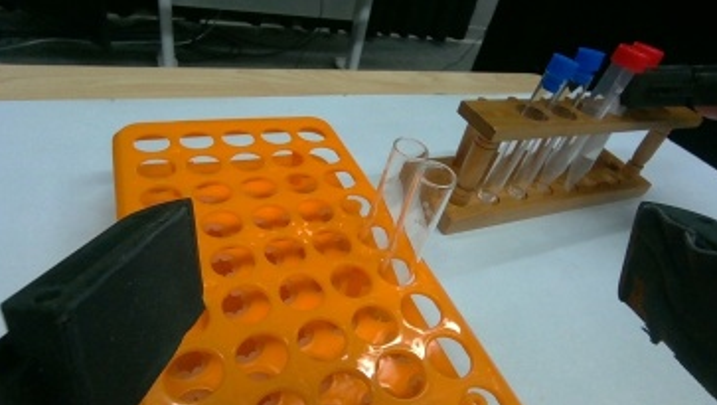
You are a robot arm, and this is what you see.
What depth would a depth sensor at the camera report for the spot at (249, 170)? approx. 0.2 metres
Tell me the distance from the viewpoint to the spot at (251, 14). approx. 2.1 metres
The spot at (423, 76) or the spot at (234, 30), which one's closer? the spot at (423, 76)
Order the spot at (451, 354) and the spot at (10, 20) by distance to the camera: which is closest? the spot at (451, 354)
Give the 3D distance separating the spot at (451, 354) and the spot at (423, 76). approx. 0.4 metres
How far away from the viewer does the spot at (20, 44) sit? approx. 1.6 metres
